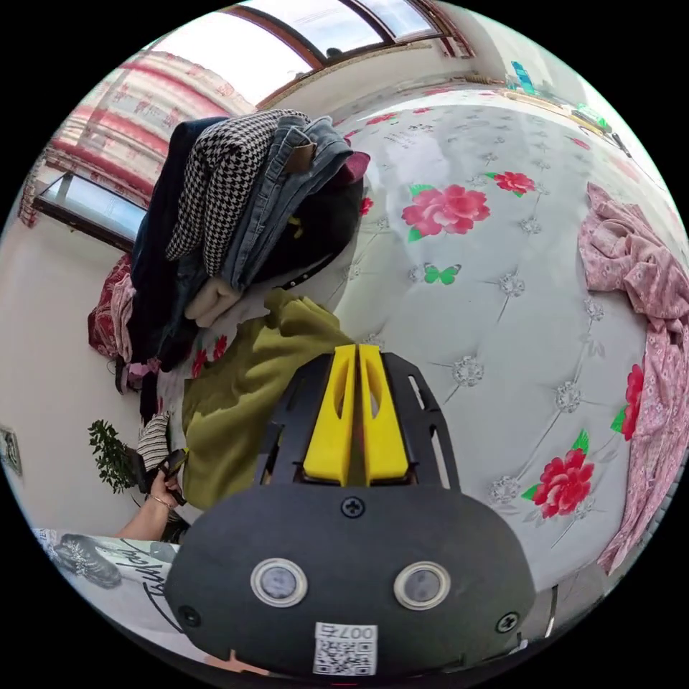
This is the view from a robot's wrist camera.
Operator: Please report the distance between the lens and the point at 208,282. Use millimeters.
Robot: 359
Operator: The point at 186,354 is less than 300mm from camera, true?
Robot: nope
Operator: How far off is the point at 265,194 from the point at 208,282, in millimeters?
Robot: 258
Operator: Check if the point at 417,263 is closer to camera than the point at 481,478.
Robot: nope
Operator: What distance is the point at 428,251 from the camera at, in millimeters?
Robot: 226
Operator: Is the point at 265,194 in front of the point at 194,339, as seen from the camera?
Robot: yep
